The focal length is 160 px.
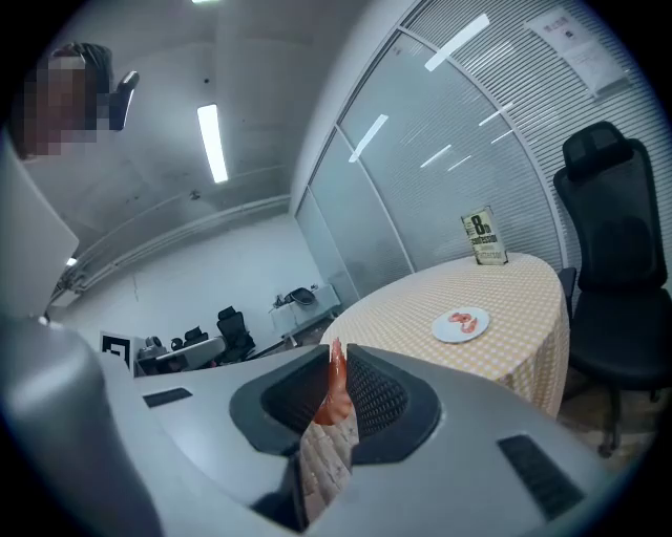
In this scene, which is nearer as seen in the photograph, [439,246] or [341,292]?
[439,246]

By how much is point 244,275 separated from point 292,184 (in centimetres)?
198.1

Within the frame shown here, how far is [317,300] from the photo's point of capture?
2.792 meters

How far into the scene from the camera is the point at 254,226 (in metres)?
3.071

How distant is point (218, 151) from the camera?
1371 millimetres

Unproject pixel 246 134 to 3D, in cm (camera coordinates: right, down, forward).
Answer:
(-147.9, -216.0, 191.6)

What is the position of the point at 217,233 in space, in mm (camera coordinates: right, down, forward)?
(-2453, -697, 2775)

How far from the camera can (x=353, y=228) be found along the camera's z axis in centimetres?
182.2

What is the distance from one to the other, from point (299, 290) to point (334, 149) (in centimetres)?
216.3

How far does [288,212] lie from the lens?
132.75 inches

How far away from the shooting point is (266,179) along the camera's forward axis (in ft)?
9.453

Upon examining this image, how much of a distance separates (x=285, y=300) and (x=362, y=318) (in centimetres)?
225.8

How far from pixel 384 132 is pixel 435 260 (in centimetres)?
109.6

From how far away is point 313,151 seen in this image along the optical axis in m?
1.827

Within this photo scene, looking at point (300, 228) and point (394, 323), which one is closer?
point (394, 323)

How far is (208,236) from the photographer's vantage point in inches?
105.87

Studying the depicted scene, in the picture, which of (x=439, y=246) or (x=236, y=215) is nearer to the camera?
(x=439, y=246)

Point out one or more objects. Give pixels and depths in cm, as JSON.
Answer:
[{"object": "orange-red shrimp", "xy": [334, 386], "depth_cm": 9.2}]
